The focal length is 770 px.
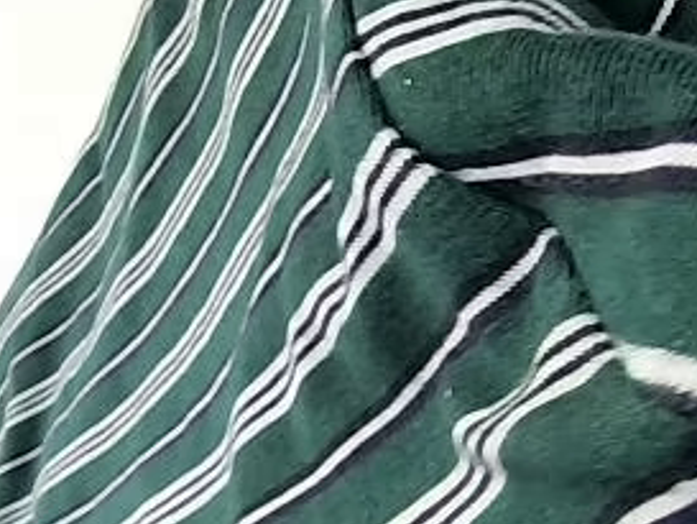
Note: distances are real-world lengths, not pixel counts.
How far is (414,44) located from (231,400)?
9.2 centimetres

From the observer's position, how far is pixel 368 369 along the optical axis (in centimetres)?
11.9

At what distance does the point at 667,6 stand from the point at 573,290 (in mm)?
43

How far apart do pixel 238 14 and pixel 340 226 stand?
0.127 metres

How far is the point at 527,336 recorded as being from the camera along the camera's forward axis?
0.099 m

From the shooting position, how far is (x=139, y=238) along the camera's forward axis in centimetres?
26.2

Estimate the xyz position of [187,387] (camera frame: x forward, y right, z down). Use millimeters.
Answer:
(202, -42, 33)

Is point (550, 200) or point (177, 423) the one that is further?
point (177, 423)

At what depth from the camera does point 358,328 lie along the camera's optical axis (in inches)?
4.62

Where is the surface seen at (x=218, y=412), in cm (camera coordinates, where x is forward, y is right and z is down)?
(18.1, -3.1, 3.5)

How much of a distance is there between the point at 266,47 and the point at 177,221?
58mm

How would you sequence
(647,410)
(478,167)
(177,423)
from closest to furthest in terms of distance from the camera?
(647,410), (478,167), (177,423)

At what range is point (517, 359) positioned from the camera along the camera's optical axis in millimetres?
101

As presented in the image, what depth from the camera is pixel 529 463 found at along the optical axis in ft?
0.289

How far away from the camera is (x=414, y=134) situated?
110 millimetres

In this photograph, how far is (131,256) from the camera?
262 mm

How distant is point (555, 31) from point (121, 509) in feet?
0.563

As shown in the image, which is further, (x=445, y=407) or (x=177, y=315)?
(x=177, y=315)

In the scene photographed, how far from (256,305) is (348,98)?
2.34 inches

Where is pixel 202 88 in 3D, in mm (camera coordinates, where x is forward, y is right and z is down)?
(246, -45, -52)

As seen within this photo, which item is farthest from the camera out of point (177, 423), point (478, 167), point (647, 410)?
point (177, 423)

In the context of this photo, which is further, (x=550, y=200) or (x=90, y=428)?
(x=90, y=428)

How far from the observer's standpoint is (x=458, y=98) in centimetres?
10.6
